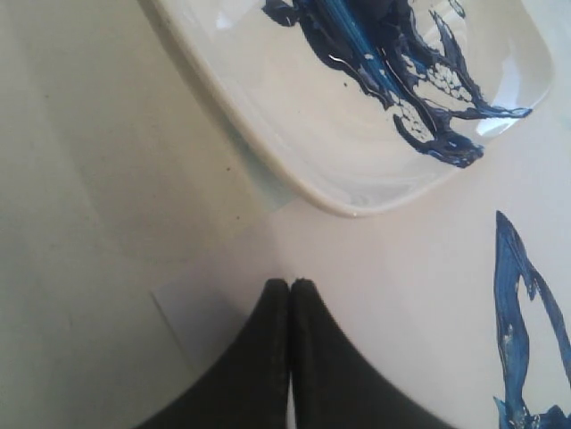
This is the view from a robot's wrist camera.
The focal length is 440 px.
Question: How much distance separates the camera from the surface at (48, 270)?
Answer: 0.099 metres

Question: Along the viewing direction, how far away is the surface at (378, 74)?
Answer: 0.183 metres

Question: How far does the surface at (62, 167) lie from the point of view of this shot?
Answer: 0.107 metres

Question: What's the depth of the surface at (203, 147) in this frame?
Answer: 0.133 metres

